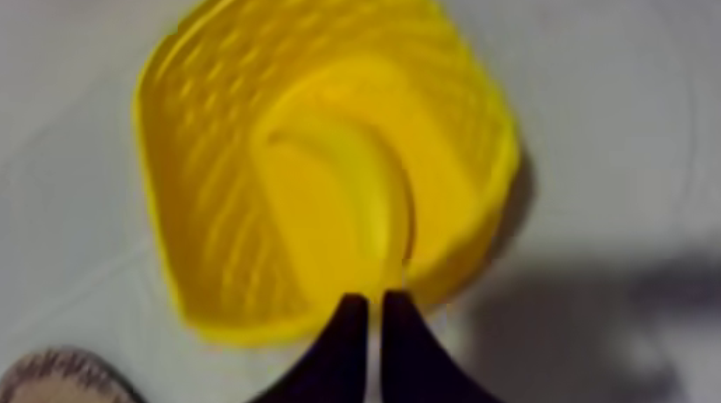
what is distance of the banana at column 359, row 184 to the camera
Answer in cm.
34.8 cm
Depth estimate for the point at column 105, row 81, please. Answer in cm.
49.3 cm
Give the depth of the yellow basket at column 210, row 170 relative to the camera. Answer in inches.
13.5 in
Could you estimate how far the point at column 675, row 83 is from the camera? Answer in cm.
30.0 cm
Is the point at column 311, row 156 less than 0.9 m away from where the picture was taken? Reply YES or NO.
YES
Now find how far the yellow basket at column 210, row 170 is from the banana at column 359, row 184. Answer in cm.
9.7 cm
